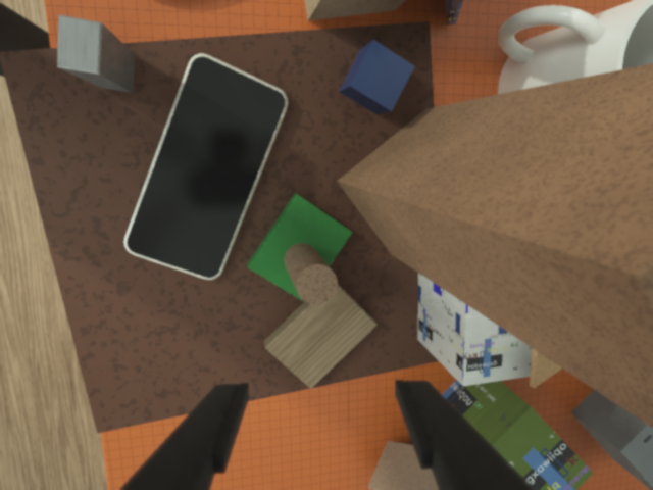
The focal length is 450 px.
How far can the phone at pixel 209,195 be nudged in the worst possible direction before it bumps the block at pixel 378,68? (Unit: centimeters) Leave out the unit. 3.8
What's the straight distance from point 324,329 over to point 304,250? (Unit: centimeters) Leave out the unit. 7.2
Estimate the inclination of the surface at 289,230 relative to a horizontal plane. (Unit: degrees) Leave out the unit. 0
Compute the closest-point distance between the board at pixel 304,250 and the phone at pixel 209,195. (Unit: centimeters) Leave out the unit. 1.5
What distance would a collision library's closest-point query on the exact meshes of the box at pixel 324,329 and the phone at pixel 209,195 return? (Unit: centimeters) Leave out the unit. 6.1
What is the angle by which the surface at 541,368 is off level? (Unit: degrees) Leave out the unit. 26
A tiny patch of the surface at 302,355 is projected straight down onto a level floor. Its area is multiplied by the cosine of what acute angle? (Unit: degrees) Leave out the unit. 0
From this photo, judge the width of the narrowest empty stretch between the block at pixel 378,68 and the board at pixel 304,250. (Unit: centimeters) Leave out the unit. 7.7
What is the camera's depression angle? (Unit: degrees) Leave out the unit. 73
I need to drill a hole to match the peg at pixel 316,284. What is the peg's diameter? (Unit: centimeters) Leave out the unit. 2.5
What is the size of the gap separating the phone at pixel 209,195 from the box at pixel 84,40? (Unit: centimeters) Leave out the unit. 2.6
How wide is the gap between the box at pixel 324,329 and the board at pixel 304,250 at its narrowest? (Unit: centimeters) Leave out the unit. 0.4
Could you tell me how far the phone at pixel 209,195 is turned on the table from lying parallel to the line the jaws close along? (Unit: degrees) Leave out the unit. 66
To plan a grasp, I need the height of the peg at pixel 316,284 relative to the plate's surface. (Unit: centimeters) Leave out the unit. 6.2
